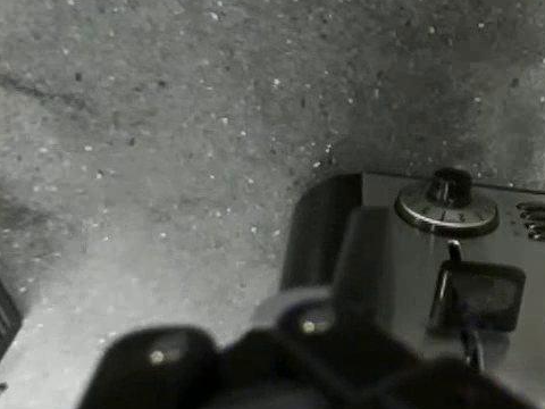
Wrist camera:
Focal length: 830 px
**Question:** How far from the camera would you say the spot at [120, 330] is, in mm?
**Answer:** I'd say 497mm.

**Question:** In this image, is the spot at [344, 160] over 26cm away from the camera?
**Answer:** yes

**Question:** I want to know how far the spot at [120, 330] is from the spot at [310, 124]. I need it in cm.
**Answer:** Somewhere around 16.3cm.

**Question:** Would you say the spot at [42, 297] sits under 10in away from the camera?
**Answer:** no

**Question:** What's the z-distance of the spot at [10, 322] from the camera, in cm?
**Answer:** 48.4cm.

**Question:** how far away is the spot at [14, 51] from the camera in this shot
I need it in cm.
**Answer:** Approximately 42.7cm.

